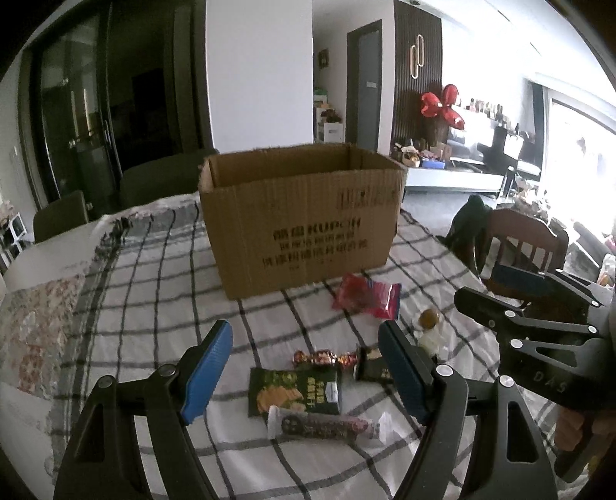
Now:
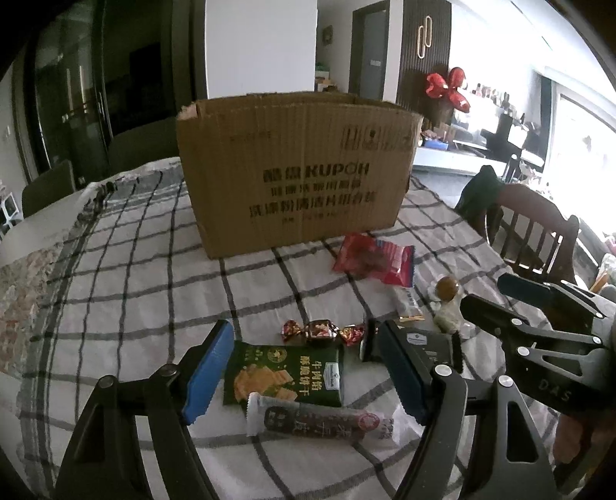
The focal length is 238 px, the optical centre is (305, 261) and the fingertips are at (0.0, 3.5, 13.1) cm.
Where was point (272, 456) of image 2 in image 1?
[287, 454]
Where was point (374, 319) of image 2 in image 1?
[365, 347]
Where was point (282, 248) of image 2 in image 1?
[290, 290]
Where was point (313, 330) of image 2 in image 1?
[316, 357]
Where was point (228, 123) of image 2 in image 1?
[243, 194]
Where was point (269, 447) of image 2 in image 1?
[285, 447]
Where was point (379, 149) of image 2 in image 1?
[369, 205]
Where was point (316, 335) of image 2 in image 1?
[319, 362]
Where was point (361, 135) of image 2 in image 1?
[353, 196]
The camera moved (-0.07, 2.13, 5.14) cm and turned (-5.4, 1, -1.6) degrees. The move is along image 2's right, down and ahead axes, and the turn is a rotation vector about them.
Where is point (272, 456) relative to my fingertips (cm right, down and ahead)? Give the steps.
Match in image 1: (287, 454)
Lens distortion: too large to triangulate
Depth by eye ≈ 11.4 cm
Right of the camera ≈ -2.1 cm
Down from the camera ≈ 12.6 cm
From the fingertips = (right, down, depth) - fingertips = (-2.1, 12.6, 11.4) - (0.0, 3.5, 13.1) = (-2.1, 9.1, -1.7) cm
Between the fingers? no
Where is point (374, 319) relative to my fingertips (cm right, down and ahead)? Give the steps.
Match in image 1: (365, 347)
Lens distortion: too large to triangulate
Depth by eye ≈ 19.1 cm
Right of the camera ≈ 5.8 cm
Down from the camera ≈ 4.9 cm
From the fingertips = (right, down, depth) - fingertips = (5.8, 4.9, 19.1) - (0.0, 3.5, 13.1) = (5.8, 1.4, 6.0) cm
Between the fingers? no
